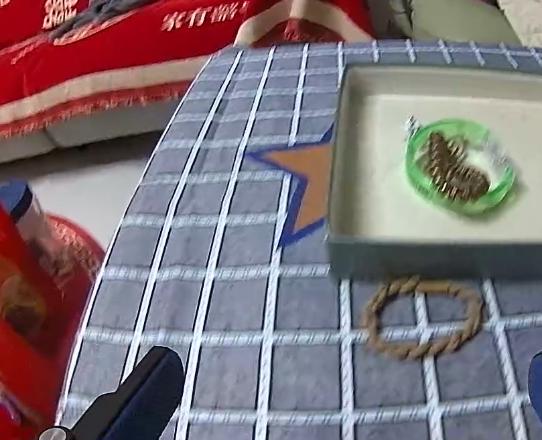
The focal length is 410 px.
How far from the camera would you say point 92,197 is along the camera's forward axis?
126.1 cm

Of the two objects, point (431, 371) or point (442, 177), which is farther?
point (442, 177)

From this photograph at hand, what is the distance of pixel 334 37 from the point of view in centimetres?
88.6

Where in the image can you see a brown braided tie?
[423,318]

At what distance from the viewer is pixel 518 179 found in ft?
0.816

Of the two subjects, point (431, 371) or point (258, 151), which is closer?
point (431, 371)

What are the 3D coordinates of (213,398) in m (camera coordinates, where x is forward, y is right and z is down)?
(0.187, -0.031, 0.085)

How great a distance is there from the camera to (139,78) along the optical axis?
1.023 m

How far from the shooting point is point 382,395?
17.2 centimetres

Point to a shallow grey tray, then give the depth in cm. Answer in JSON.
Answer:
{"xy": [538, 256], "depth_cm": 18.0}

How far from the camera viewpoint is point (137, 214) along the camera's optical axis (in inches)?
11.29

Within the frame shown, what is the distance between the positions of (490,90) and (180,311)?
315 mm

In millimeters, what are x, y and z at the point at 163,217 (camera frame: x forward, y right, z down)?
(281, -75, -2)

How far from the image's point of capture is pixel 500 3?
608 millimetres

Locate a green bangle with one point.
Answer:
(491, 191)

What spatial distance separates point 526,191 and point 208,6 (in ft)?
3.221

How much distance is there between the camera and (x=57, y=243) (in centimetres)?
54.0

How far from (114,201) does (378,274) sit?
1160 mm

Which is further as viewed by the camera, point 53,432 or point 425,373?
point 425,373

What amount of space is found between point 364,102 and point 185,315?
0.771 ft
